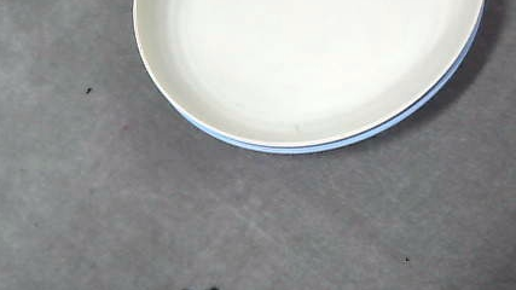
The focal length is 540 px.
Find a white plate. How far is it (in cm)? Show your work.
Position in the image: (303, 16)
Edges: (134, 20), (479, 20)
Size in the image = 479 - 134 = 345 px
True size: about 20.0 cm
Distance = focal length * true size / size in the image = 540 * 20.0 / 345 = 31.3 cm
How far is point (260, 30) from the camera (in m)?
0.35
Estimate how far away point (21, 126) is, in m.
0.39
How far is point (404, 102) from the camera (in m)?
0.29
